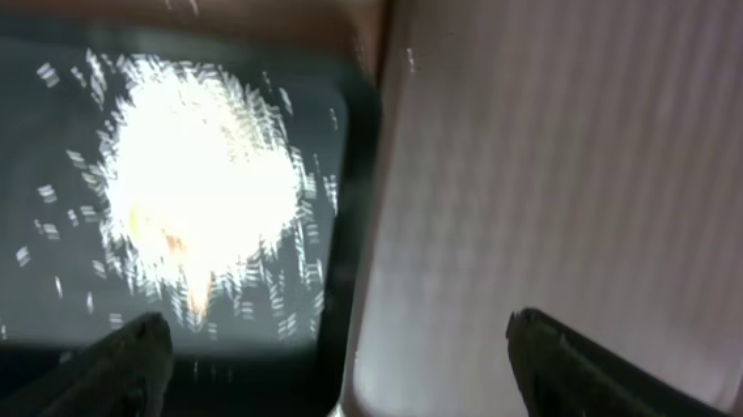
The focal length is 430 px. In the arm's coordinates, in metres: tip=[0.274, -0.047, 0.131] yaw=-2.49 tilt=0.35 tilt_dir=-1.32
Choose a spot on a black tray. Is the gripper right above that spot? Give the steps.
Black tray: pixel (0, 123)
Where the gripper would land: (299, 209)
Gap right in the picture ≈ -0.147 m
Gap up in the picture ≈ 0.045 m
Picture right, in the arm's axes = (cos(yaw), sin(yaw)) = (cos(-2.49), sin(-2.49)) = (-0.795, -0.606)
Picture up, in the arm's axes = (-sin(yaw), cos(yaw)) = (0.606, -0.795)
Move = gap right * picture right + gap up * picture up = -0.147 * (-0.795, -0.606) + 0.045 * (0.606, -0.795) = (0.144, 0.053) m
New position = tip + move = (0.274, -0.047) + (0.144, 0.053) = (0.418, 0.006) m
Distance to move = sqrt(0.144^2 + 0.053^2) = 0.153 m
Lined up (within 0.02 m)? 0.153 >= 0.02, so no
